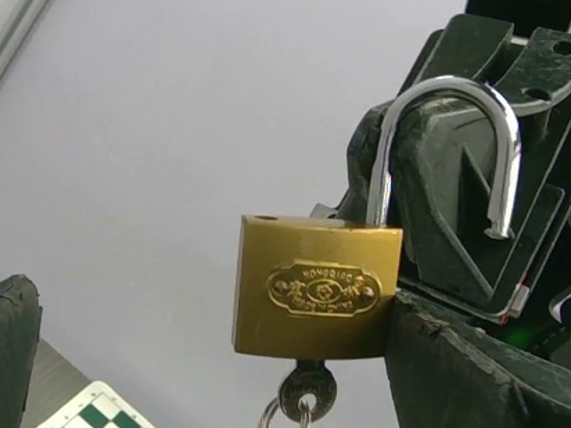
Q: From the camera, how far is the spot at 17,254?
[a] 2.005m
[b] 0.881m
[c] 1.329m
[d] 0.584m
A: b
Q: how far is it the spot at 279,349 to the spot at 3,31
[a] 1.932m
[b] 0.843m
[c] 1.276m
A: b
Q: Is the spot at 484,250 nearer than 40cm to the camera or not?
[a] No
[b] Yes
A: b
